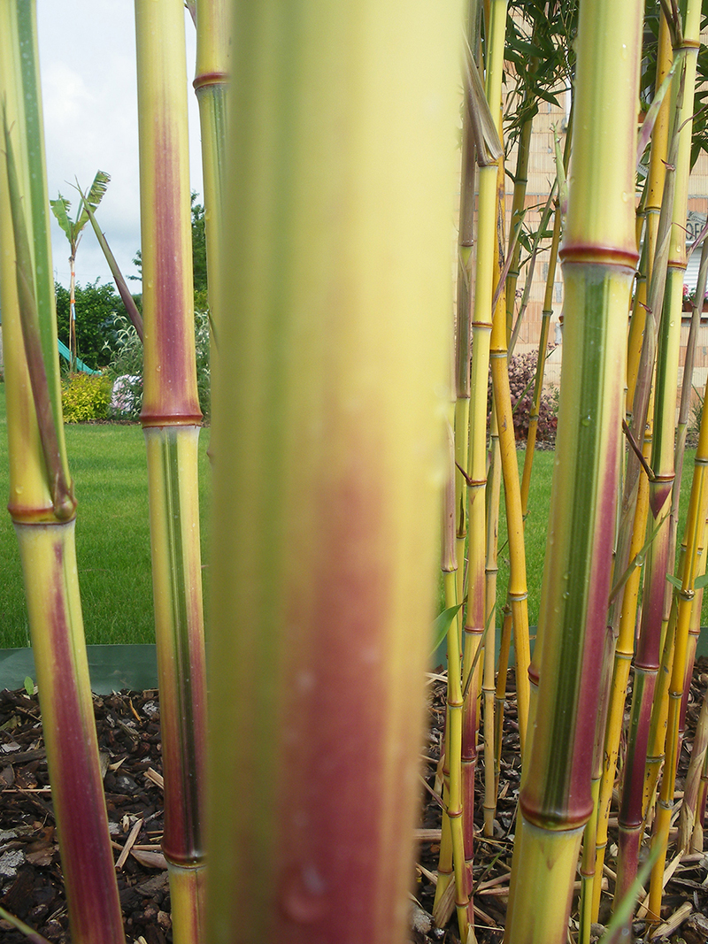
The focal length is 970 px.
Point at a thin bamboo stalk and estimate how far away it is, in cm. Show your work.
Position in the image: (662, 479)
Opposite edges: (622, 895), (695, 10)
Size in the image = sqrt((695 - 622)^2 + (895 - 10)^2) = 888 px
Actual size ≈ 65.1 cm
Depth = focal length * actual size / size in the image = 970 * 65.1 / 888 = 71.1 cm
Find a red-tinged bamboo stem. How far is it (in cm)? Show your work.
Position in the image: (174, 449)
Opposite edges: (149, 0), (188, 939)
Size in the image = sqrt((188 - 149)^2 + (939 - 0)^2) = 940 px
Actual size ≈ 45.7 cm
Depth = focal length * actual size / size in the image = 970 * 45.7 / 940 = 47.2 cm
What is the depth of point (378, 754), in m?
0.26
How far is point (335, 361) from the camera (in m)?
0.26
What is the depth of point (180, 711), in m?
0.49
